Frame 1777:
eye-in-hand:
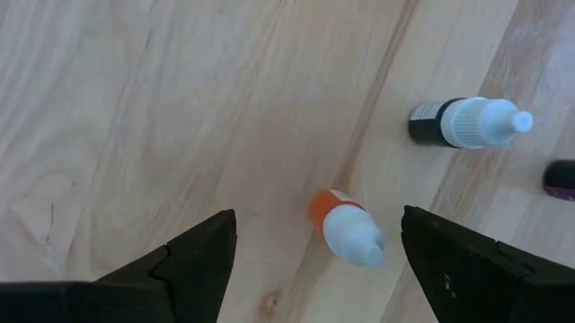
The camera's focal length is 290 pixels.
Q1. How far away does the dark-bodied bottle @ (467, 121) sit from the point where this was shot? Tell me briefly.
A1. It's roughly 0.099 m from the lens.

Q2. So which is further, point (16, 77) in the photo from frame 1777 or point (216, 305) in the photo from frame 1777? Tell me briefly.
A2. Point (16, 77) in the photo from frame 1777 sits farther back.

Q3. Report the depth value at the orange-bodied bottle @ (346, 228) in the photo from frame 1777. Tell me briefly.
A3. I'd say 0.100 m.

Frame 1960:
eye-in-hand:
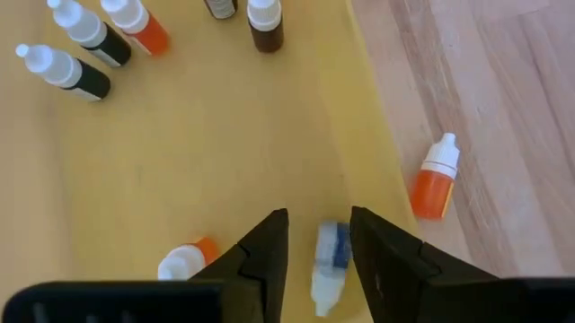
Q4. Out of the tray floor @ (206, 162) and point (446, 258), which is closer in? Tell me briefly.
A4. It looks like point (446, 258) is nearer.

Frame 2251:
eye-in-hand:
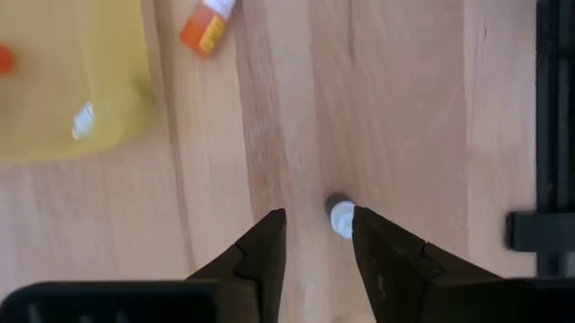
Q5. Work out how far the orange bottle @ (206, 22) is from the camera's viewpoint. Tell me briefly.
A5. I'd say 0.164 m.

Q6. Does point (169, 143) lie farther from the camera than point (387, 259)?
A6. Yes

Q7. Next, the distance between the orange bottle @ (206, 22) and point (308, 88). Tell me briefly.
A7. Roughly 0.070 m.

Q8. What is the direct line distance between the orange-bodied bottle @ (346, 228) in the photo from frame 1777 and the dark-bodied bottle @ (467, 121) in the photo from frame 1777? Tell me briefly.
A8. I get 0.055 m.

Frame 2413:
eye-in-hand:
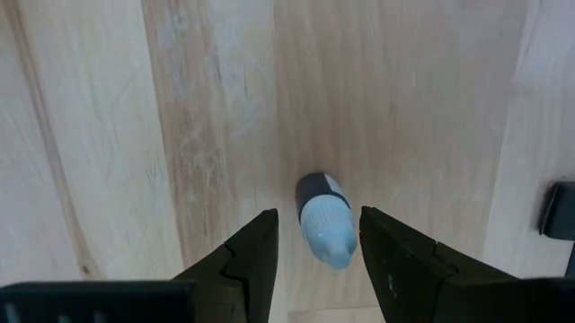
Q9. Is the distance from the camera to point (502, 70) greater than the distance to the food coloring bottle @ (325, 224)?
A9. Yes

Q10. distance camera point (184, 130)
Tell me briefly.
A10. That's 0.115 m.

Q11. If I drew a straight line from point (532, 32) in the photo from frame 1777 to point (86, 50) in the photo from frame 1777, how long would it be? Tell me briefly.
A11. I'd say 0.196 m.

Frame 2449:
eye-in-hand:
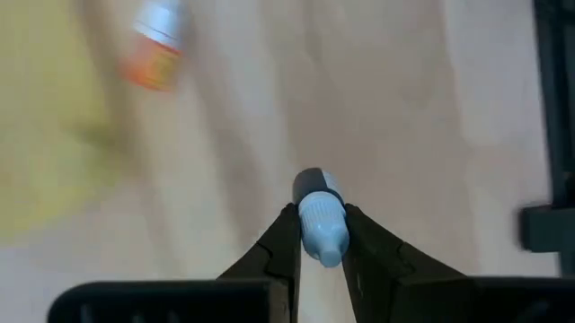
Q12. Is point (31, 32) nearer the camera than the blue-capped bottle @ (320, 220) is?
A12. No

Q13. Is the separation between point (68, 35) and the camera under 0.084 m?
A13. No

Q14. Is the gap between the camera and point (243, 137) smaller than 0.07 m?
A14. No

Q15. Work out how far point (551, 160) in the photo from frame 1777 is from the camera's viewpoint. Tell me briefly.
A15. Approximately 0.145 m.

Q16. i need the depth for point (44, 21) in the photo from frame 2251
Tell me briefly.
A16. It's 0.176 m away.

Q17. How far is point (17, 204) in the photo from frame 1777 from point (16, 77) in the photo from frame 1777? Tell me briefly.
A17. Approximately 0.050 m.

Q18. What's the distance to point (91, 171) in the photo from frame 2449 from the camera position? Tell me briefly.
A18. Estimated at 0.170 m.

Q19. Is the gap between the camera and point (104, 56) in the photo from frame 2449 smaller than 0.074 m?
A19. No

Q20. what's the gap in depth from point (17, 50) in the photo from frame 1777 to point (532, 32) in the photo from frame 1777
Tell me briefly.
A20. 0.026 m farther.

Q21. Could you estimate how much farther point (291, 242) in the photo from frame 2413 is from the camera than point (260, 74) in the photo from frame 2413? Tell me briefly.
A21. About 0.022 m.

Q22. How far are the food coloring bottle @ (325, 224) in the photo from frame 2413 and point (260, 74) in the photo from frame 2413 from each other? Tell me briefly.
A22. It's about 0.060 m.

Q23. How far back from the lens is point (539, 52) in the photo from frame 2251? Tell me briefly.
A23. It's roughly 0.179 m from the lens.

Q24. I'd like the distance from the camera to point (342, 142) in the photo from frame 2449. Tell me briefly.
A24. Roughly 0.161 m.

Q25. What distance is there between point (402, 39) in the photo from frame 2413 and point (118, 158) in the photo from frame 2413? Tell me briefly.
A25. Somewhere around 0.120 m.

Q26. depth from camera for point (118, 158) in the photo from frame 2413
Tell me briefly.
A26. It's 0.117 m away.

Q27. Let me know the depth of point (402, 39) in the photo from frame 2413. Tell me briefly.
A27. 0.107 m or so.

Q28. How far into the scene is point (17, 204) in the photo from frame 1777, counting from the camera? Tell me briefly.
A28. Point (17, 204) in the photo from frame 1777 sits about 0.116 m away.

